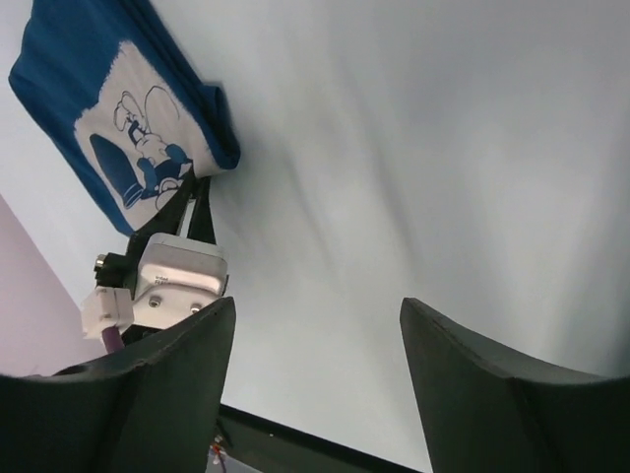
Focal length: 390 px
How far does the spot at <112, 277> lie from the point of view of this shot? about 23.7 cm
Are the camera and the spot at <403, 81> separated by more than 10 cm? yes
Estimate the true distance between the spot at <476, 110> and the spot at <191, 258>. about 18.0 cm
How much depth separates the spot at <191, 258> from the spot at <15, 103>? about 29.7 cm
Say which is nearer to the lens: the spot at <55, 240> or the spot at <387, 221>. the spot at <387, 221>
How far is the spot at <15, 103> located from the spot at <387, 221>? about 53.8 cm
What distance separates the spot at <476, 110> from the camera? about 21.1 cm
